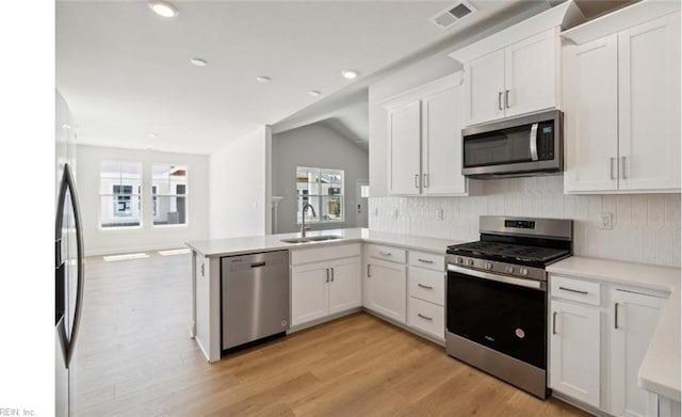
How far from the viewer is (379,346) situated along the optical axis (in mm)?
2729

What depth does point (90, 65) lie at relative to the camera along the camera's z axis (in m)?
3.06

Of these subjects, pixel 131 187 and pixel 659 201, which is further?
pixel 131 187

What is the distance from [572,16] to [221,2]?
7.92 feet

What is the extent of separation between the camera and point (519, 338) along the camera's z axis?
2059mm

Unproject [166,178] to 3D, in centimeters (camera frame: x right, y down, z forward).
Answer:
(-471, -81, 831)

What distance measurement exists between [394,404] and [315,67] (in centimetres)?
301

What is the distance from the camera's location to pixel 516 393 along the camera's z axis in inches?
80.7

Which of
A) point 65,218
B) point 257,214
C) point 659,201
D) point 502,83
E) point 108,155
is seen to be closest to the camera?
point 65,218

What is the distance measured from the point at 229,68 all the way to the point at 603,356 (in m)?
3.77

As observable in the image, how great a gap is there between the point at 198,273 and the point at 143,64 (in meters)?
2.14

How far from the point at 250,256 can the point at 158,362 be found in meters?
1.08

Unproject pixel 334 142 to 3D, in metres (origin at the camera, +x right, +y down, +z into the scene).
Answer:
(-0.19, -1.83, 8.52)

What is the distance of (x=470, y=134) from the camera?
255 cm

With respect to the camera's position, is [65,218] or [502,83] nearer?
[65,218]

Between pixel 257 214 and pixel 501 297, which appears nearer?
pixel 501 297

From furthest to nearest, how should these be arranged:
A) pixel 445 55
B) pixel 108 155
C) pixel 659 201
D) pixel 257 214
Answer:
pixel 108 155, pixel 257 214, pixel 445 55, pixel 659 201

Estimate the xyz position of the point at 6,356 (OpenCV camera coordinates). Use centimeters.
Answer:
(-75, 33, 69)

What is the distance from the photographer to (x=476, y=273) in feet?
7.43

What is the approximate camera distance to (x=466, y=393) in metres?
2.06

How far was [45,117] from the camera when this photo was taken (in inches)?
29.0

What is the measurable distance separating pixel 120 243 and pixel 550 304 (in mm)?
8731

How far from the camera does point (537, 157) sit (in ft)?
6.98
